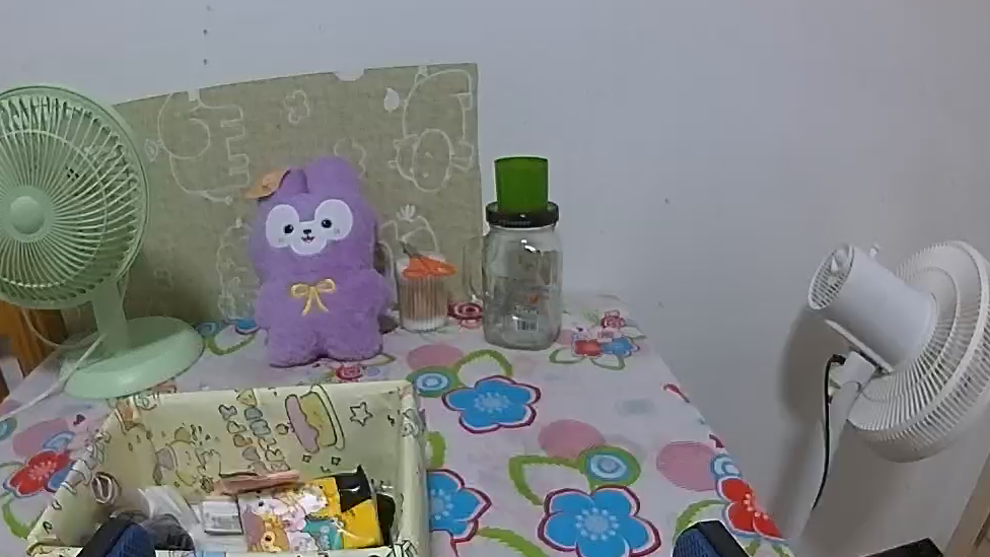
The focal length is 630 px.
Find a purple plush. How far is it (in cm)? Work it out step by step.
Position in the image: (312, 240)
Edges: (254, 265), (372, 256)
Size in pixels = √((372 − 254)² + (265 − 256)²) = 118 px
Actual size ≈ 12.3 cm
Distance = focal length × actual size / size in pixels = 630 × 12.3 / 118 = 65.7 cm
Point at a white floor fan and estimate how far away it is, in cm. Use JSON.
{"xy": [926, 327], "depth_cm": 54.6}
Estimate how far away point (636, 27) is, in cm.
60.9
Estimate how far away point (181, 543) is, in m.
0.291
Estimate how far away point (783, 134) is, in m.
0.654
